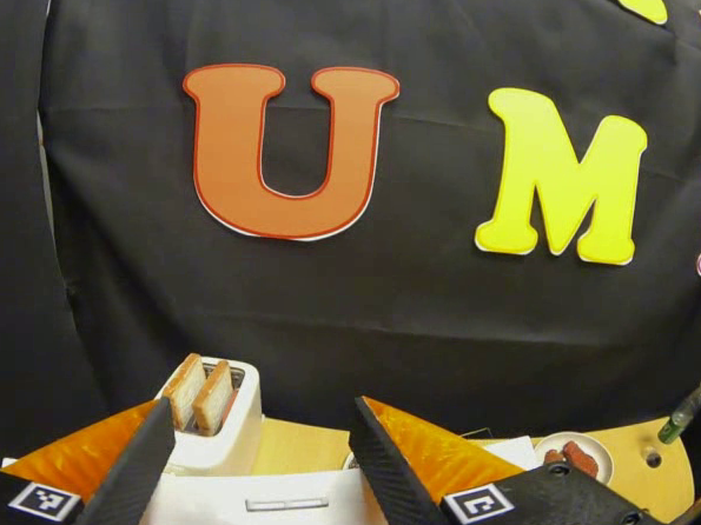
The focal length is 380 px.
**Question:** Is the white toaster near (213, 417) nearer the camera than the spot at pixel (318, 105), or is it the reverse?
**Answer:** The white toaster near (213, 417).

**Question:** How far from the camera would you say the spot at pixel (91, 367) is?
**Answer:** Approx. 0.577 meters.

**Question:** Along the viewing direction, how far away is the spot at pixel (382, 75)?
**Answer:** Approx. 0.474 meters.

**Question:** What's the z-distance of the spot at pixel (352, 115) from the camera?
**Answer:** Approx. 0.494 meters.

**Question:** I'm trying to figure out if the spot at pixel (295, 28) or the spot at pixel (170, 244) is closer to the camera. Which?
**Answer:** The spot at pixel (295, 28).

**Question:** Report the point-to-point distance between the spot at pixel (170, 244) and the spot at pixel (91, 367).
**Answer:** Approx. 0.353 meters.

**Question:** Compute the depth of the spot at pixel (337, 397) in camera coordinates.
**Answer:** Approx. 0.614 meters.

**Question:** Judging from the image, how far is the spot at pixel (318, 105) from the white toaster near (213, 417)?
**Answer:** Approx. 0.475 meters.

